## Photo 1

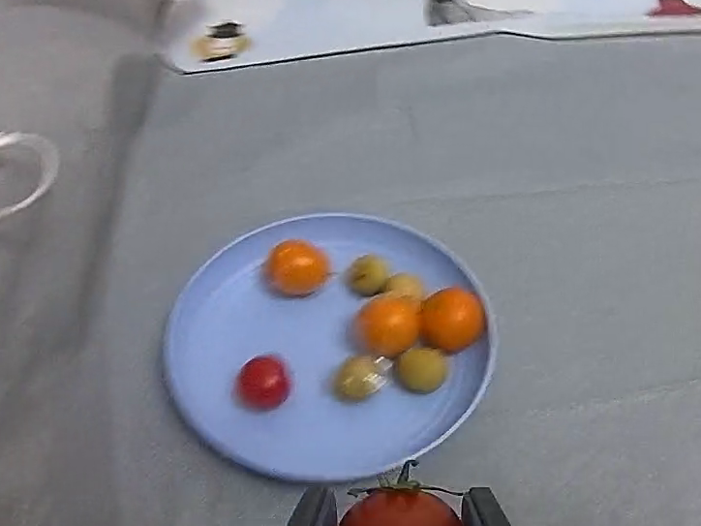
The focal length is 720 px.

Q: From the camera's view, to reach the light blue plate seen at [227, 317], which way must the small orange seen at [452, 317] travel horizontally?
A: Left.
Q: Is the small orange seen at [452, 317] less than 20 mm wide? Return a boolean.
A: False
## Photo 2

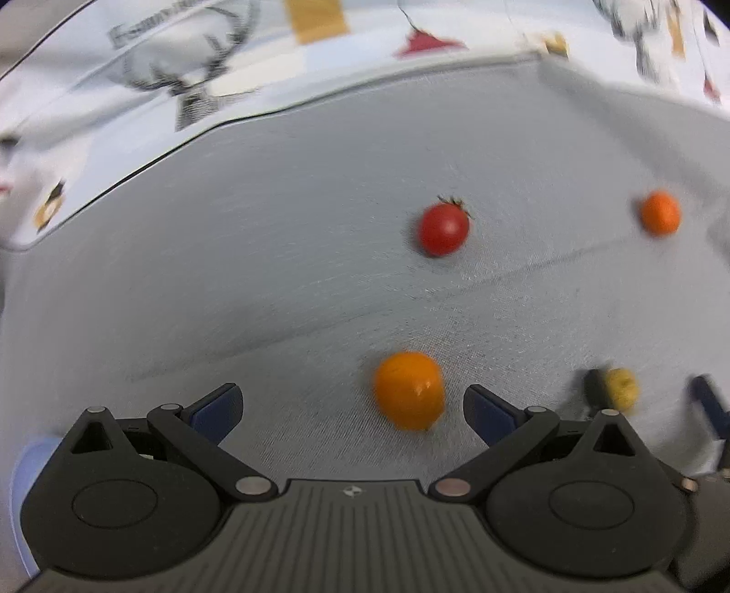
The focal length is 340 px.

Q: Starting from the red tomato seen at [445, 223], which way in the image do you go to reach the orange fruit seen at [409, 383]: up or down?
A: Down.
